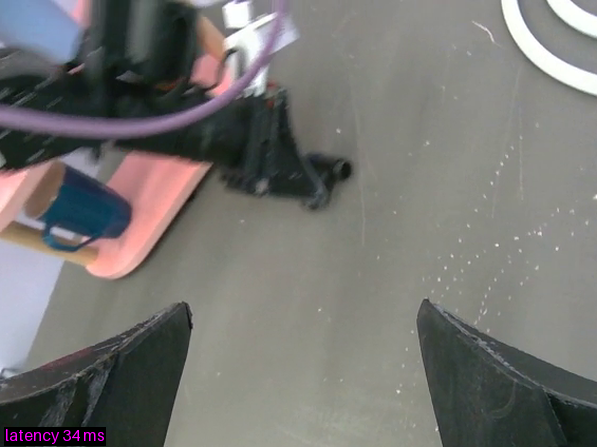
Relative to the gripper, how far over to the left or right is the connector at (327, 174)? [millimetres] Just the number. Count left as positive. -19
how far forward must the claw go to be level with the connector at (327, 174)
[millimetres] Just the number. 268
